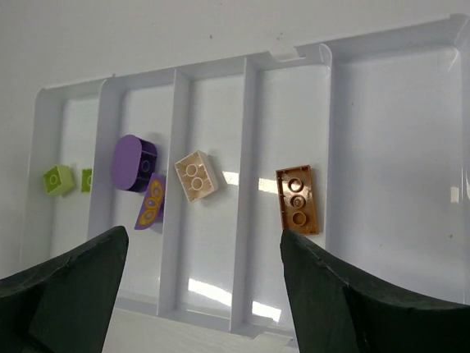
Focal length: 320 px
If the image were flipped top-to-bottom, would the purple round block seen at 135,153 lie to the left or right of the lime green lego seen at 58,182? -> right
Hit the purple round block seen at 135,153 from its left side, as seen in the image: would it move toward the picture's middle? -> yes
